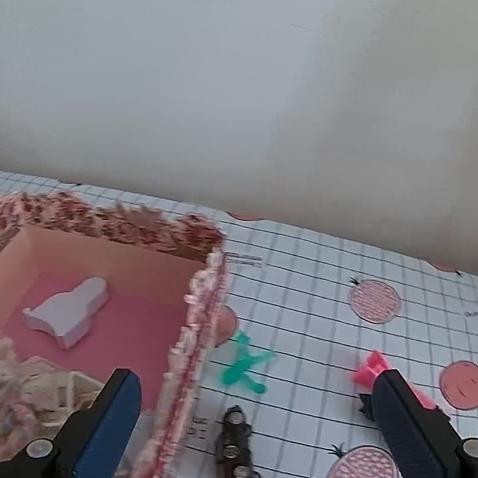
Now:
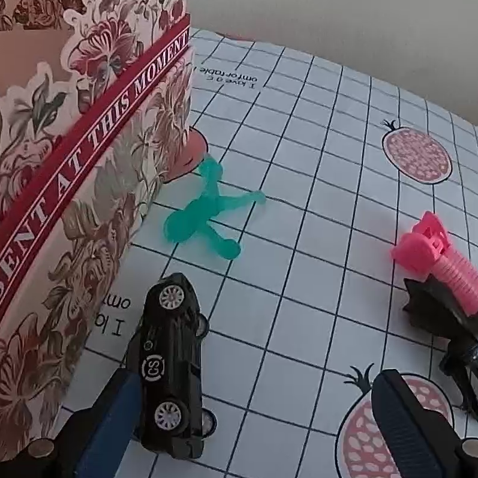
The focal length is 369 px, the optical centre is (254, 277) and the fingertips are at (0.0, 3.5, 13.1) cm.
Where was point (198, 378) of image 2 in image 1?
[250, 455]
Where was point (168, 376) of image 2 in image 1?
[240, 455]
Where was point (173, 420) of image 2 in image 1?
[244, 474]
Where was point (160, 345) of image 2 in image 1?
[233, 441]
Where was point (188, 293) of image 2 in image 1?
[242, 414]
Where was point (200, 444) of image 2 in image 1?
out of view
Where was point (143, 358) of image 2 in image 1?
[224, 448]
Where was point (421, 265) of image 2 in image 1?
[370, 383]
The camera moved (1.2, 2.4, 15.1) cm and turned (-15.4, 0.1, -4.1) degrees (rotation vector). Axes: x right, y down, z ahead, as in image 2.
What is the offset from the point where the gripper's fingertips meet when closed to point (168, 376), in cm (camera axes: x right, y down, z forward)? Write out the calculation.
In image 1: (240, 455)
Lens distortion: large, but it mostly cancels out here
Without the rotation = (240, 455) rotated by (15.4, -0.1, 4.1) degrees = (232, 343)
Shift in x = 232 − 168 = 64 px
Pixels from centre = 232 − 254 = -22 px
Depth = (focal length × move right − pixels from centre × move ahead) ÷ shift = (369 × 1.2 − (-22) × 15.1) ÷ 64 = (442.8 − (-332.2)) ÷ 64 = 775 ÷ 64 = 12.1 cm
Right of the camera ≈ -3.0 cm
Down from the camera ≈ 3.4 cm
Offset = (right, down, depth) − fingertips = (-3.0, 3.4, 12.1) − (0.0, 3.5, 13.1) = (-3.0, -0.1, -1.0) cm
Between the fingers? maybe
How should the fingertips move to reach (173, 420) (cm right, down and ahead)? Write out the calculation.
In image 1: (244, 474)
Lens distortion: large, but it mostly cancels out here
Without the rotation = (244, 474) rotated by (15.4, -0.1, 4.1) degrees = (235, 359)
Shift in x = 235 − 173 = 62 px
Pixels from centre = 235 − 254 = -19 px
Depth = (focal length × move right − pixels from centre × move ahead) ÷ shift = (369 × 1.2 − (-19) × 15.1) ÷ 62 = (442.8 − (-286.9)) ÷ 62 = 729.7 ÷ 62 = 11.8 cm
Right of the camera ≈ -2.8 cm
Down from the camera ≈ 4.9 cm
Offset = (right, down, depth) − fingertips = (-2.8, 4.9, 11.8) − (0.0, 3.5, 13.1) = (-2.8, 1.4, -1.3) cm
Between the fingers? maybe
